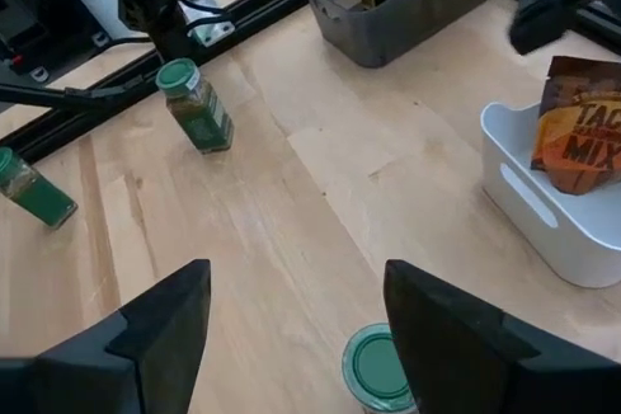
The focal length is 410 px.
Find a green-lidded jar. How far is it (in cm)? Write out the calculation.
Pixel: (6, 172)
Opposite edges: (15, 202), (38, 173)
Size in the image = √((38 − 15)² + (202 − 173)²) = 37 px
True size ≈ 4.2 cm
Depth = focal length × true size / size in the image = 410 × 4.2 / 37 = 46.5 cm
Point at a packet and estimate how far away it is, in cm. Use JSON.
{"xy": [600, 137], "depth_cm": 27.3}
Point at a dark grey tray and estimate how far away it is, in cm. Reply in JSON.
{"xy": [373, 34], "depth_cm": 43.2}
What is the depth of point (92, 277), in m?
0.46
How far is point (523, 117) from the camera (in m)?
0.32
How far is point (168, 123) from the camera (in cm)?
55.2
